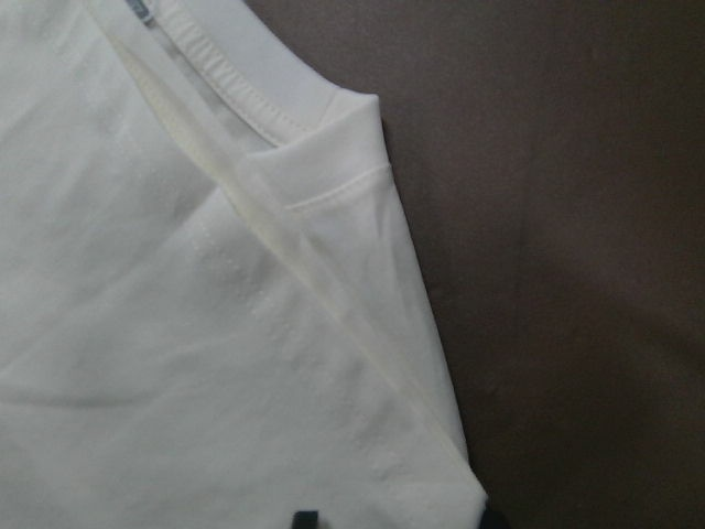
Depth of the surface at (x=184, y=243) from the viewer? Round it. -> 17 cm
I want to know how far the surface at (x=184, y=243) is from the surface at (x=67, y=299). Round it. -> 5 cm
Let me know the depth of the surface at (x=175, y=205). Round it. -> 18 cm
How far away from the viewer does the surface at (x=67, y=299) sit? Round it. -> 18 cm
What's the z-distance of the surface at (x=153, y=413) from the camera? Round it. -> 17 cm
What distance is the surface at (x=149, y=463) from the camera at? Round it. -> 17 cm
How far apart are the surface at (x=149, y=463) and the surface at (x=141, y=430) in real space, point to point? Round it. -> 1 cm
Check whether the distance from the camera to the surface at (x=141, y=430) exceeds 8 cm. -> yep
